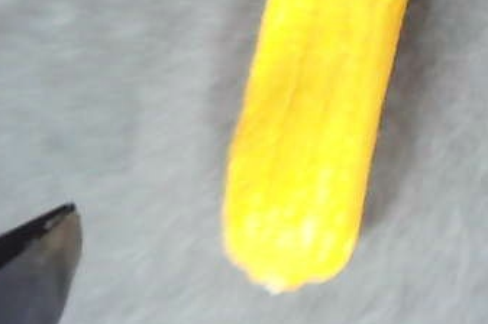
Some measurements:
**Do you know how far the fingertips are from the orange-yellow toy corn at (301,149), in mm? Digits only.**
44

